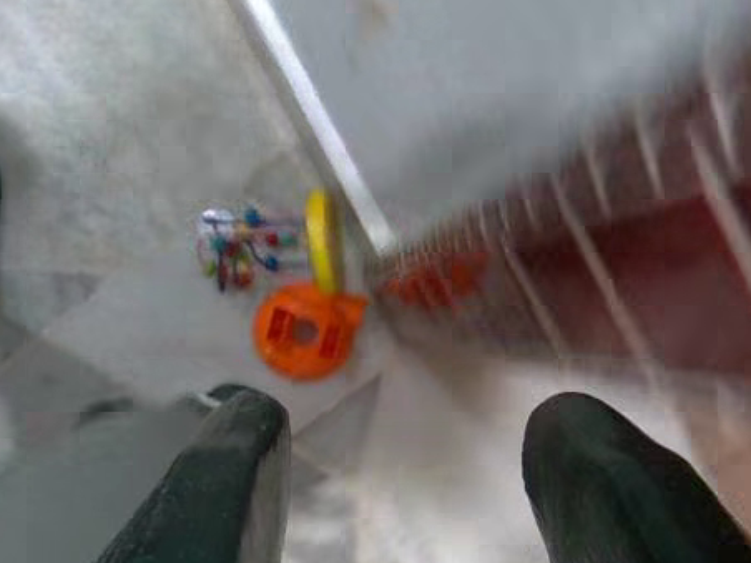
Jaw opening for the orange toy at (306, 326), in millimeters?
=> Approximately 90 millimeters
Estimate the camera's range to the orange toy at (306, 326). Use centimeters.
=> Approximately 61.9 centimeters
